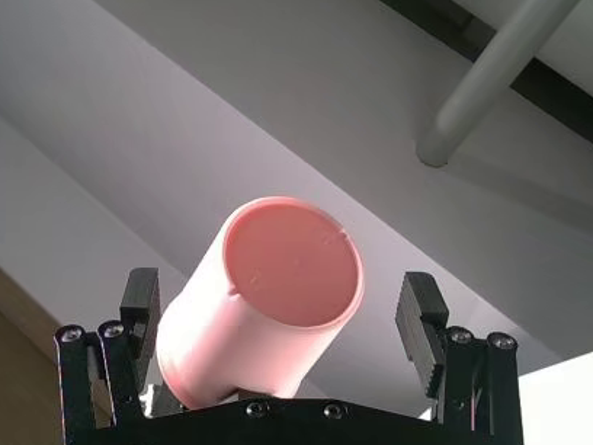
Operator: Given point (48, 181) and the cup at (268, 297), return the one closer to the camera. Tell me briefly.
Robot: Depth-wise, of point (48, 181) and the cup at (268, 297), the nearer is the cup at (268, 297).
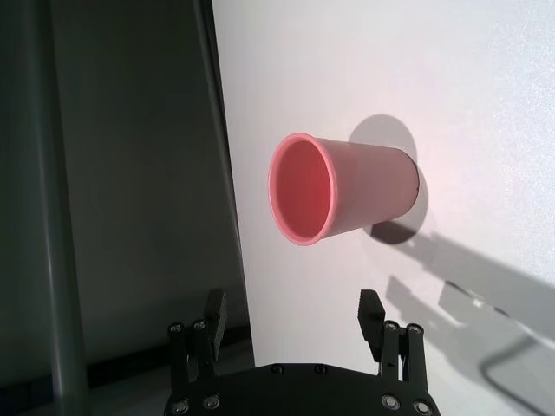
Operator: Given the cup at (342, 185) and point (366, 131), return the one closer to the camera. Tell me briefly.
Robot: Depth-wise, of the cup at (342, 185) and point (366, 131), the nearer is the cup at (342, 185).
